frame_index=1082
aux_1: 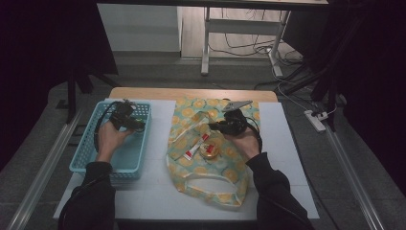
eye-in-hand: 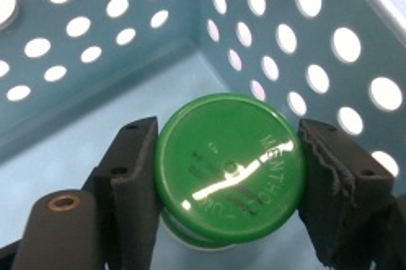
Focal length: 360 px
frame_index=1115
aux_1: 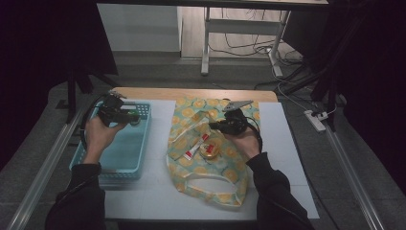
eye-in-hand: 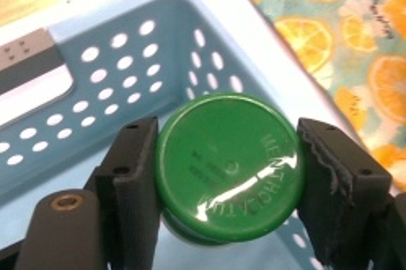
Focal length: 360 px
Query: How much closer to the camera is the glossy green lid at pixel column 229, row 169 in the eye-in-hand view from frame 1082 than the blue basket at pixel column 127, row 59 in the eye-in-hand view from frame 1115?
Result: 3.2 inches
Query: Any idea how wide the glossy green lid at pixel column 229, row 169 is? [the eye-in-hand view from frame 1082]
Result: 1.6 inches
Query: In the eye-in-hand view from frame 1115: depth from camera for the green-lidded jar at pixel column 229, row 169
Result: 3.4 inches
